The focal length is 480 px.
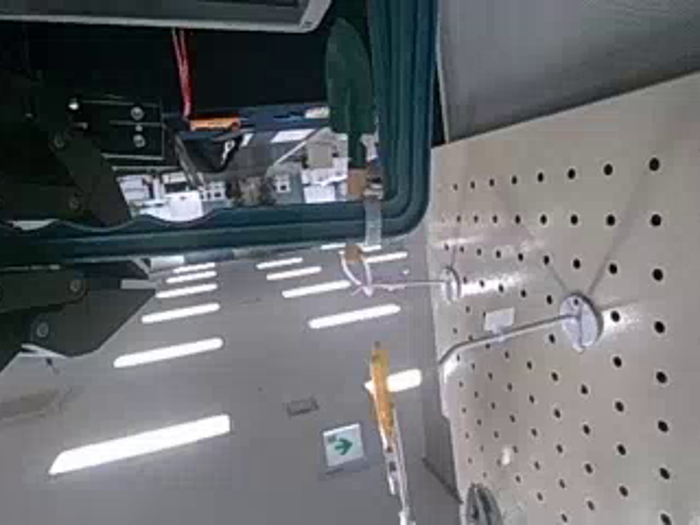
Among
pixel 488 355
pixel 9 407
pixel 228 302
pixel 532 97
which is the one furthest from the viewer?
pixel 228 302

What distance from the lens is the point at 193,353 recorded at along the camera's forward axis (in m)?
4.55

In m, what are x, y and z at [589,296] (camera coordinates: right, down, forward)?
(0.151, 0.022, 0.299)

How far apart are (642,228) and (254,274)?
20.306 feet

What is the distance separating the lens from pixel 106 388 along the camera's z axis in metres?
4.15

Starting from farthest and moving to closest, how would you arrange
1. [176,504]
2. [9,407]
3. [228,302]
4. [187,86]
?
[228,302]
[9,407]
[176,504]
[187,86]

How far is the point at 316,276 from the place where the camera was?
234.39 inches

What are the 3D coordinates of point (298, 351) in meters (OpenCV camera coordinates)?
(-0.481, 0.829, 4.422)

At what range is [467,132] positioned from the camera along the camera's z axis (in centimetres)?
45.8

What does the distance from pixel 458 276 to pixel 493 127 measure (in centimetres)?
14.0

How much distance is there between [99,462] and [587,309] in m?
3.85

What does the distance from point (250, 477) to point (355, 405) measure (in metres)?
0.93

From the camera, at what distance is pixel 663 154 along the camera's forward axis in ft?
0.77

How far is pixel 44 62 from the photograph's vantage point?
1274mm

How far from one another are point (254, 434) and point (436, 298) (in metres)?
3.29

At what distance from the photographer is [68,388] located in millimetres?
4211

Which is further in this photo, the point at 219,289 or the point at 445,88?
the point at 219,289

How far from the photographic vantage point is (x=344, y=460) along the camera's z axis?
312.1 cm

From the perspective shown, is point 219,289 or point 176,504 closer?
point 176,504

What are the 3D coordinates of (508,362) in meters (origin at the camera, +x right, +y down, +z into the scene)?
(0.134, 0.084, 0.399)

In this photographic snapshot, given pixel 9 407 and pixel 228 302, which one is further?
pixel 228 302

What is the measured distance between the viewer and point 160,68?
4.533 feet

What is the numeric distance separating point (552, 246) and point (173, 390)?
421.0 cm
